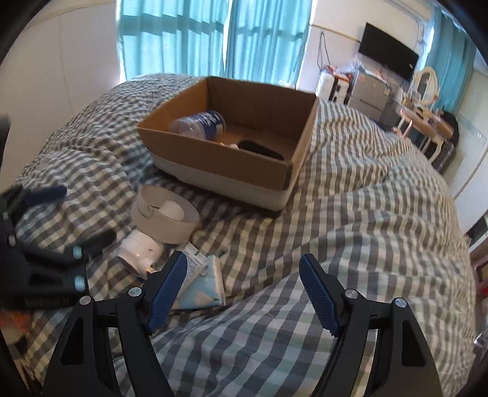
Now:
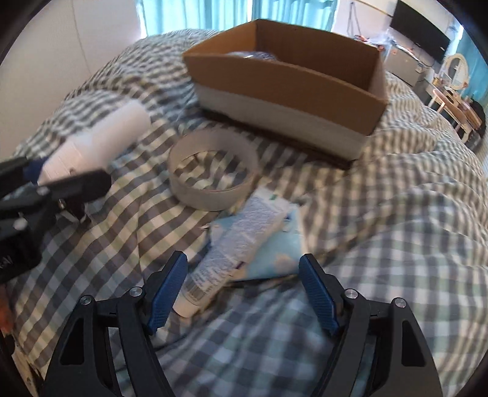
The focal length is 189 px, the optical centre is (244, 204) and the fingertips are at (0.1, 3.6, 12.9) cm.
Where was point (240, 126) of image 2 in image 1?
[186, 186]
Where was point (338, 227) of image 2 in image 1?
[255, 270]
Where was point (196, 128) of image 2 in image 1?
[152, 188]
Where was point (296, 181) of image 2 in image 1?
[225, 233]
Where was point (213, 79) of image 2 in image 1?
[161, 150]
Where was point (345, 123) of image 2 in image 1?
[260, 183]
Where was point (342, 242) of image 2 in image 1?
[256, 282]
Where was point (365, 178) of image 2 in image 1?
[288, 225]
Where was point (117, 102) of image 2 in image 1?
[90, 166]
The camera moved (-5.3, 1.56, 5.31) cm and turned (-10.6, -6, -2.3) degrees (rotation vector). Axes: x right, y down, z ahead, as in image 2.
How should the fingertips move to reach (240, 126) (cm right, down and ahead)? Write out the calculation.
In image 1: (186, 186)
Lens distortion: too large to triangulate
Depth by eye ~ 22.2 cm
Right of the camera ~ -0.5 cm
Down from the camera ~ -9.8 cm
Offset = (right, down, depth) - fingertips = (-0.5, -9.8, 22.2) - (0.1, 3.6, 12.9) = (-0.6, -13.4, 9.3) cm
Would closing now pinch that exact spot? no
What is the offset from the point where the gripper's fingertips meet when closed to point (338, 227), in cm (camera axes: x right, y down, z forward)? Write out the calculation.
In image 1: (255, 270)
Lens distortion: too large to triangulate
Depth by eye ~ 15.6 cm
Right of the camera ~ 8.6 cm
Down from the camera ~ 2.1 cm
Offset = (right, down, depth) - fingertips = (8.6, 2.1, 15.6) - (0.1, 3.6, 12.9) = (8.5, -1.5, 2.7) cm
Would closing now pinch that exact spot? no
